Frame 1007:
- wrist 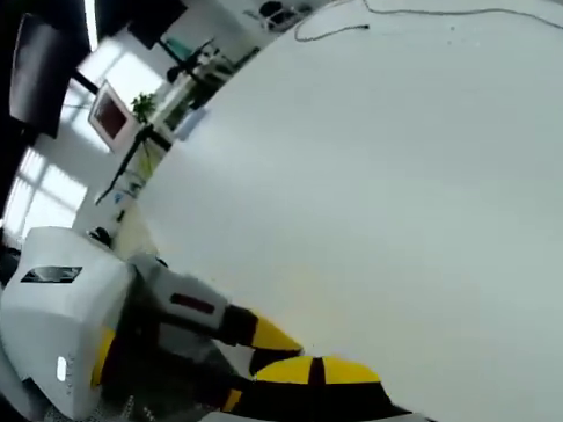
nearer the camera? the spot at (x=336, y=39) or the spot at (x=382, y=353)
The spot at (x=382, y=353).

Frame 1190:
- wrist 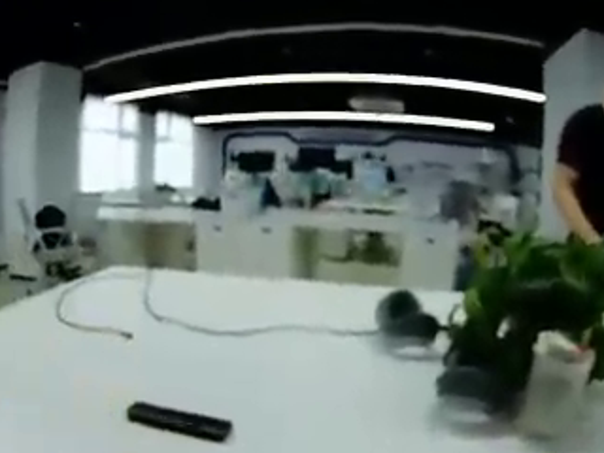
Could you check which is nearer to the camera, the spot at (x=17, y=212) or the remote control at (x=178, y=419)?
The remote control at (x=178, y=419).

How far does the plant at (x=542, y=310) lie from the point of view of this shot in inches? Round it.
Roughly 18 in.

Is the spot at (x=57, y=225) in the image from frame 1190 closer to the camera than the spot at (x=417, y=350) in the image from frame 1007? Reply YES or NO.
NO.

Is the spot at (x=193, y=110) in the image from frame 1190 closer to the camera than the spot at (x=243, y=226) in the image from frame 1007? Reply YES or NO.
NO.

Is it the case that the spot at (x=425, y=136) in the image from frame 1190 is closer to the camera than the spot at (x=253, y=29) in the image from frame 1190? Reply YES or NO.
NO.

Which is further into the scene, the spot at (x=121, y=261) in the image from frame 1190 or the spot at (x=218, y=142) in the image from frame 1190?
The spot at (x=218, y=142) in the image from frame 1190.

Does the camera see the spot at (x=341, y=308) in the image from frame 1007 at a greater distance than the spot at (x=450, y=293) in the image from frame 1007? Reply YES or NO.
YES.

